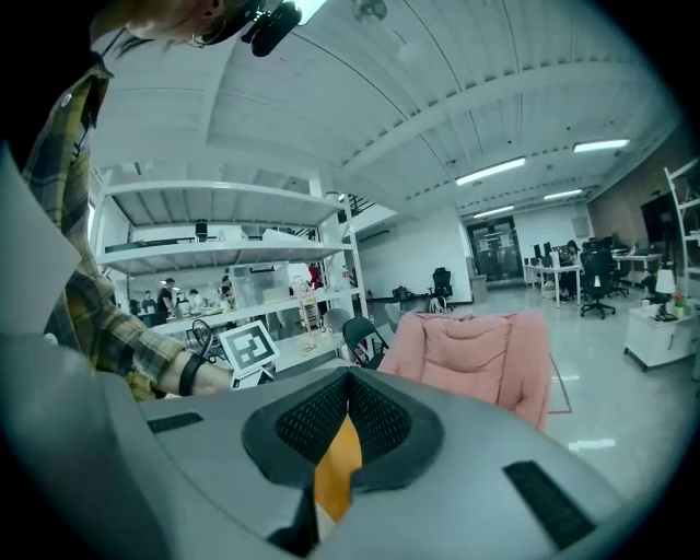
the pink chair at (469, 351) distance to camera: 0.55 meters.
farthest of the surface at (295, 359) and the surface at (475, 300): The surface at (475, 300).
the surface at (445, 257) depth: 4.10 meters.
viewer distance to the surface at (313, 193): 1.98 meters.
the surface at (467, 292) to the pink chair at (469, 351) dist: 4.25 meters.
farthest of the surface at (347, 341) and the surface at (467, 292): The surface at (467, 292).
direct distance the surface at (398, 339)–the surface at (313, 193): 2.06 meters.
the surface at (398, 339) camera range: 0.75 meters.
